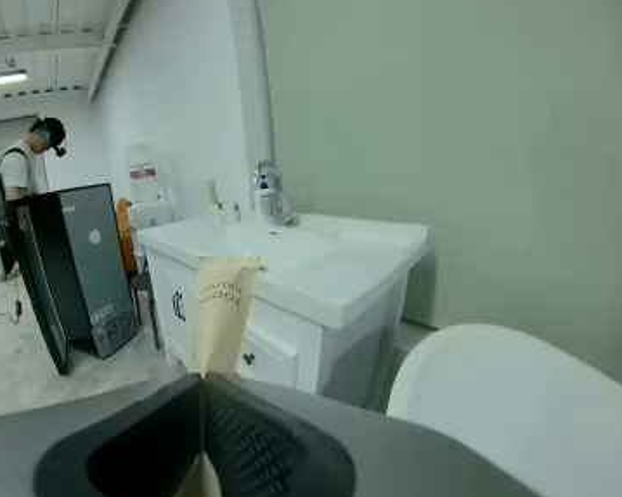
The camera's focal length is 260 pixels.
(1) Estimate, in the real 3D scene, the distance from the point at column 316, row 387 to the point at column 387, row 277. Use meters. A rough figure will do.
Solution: roughly 0.27 m
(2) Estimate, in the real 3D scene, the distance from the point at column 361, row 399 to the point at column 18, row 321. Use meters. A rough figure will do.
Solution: roughly 2.60 m
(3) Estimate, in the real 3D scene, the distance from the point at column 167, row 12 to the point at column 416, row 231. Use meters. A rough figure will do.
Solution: roughly 2.00 m
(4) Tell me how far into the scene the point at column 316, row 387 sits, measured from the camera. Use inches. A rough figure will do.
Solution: About 20 in.
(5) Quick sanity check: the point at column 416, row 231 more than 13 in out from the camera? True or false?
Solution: True
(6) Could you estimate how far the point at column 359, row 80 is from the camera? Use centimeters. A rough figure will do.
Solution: Approximately 93 cm.
